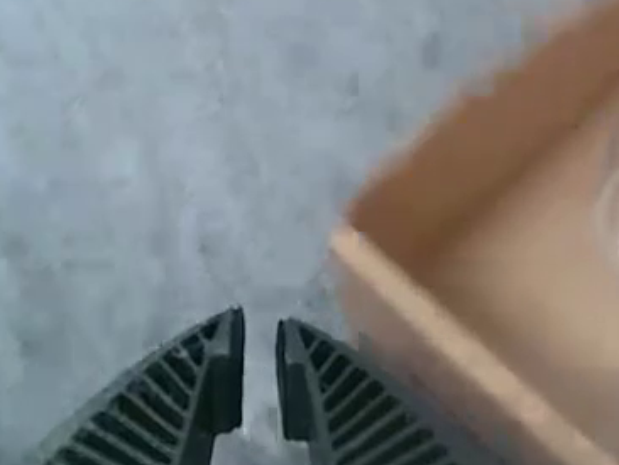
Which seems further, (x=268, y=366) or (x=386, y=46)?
(x=386, y=46)

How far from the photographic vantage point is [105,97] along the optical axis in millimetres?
227

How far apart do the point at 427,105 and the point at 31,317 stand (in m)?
0.12

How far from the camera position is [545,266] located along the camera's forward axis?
0.19 metres

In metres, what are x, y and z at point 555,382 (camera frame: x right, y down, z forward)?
(0.058, 0.035, 0.179)

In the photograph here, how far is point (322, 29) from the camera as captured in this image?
22.9 centimetres

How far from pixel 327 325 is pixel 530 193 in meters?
0.07

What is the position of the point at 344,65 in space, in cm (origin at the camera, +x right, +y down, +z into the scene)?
(1.0, -4.9, 22.2)

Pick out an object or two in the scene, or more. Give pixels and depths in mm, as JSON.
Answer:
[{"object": "box wall", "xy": [440, 256], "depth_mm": 195}]

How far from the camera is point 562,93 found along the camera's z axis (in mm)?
193

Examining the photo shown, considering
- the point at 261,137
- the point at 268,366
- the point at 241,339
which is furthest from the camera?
the point at 261,137

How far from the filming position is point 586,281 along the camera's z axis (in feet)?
0.62

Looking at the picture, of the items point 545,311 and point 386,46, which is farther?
point 386,46

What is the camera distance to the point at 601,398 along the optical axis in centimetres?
17.6

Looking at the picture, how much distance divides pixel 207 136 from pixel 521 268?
0.306 ft

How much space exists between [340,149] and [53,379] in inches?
3.72

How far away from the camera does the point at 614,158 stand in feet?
0.66

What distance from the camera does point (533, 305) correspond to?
18.8 centimetres
